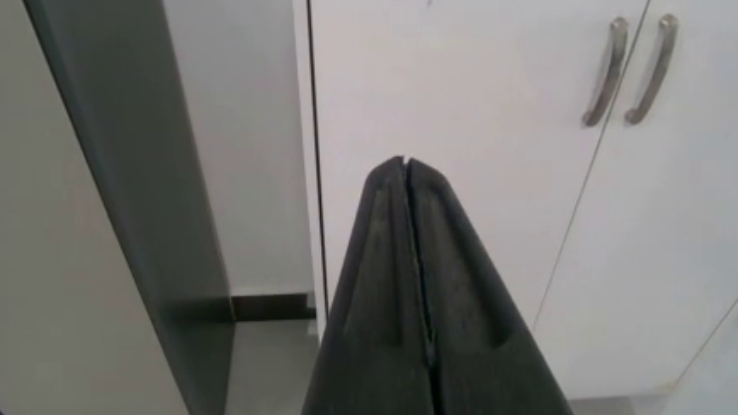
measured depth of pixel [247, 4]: 28 inches.
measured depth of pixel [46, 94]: 17 inches.
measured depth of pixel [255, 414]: 39 inches.
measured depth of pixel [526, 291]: 26 inches.
